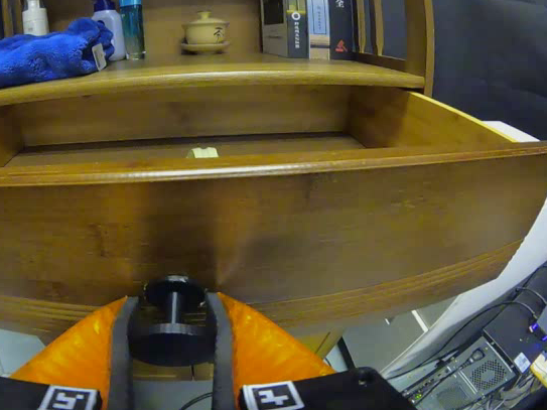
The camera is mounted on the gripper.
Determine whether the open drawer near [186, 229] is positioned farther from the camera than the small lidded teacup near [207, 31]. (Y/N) N
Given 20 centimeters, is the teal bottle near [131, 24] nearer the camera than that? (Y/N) N
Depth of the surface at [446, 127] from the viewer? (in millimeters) 286
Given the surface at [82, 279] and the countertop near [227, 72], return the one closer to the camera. surface at [82, 279]
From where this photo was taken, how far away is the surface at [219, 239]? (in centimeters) 14.5
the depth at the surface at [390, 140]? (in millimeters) 386
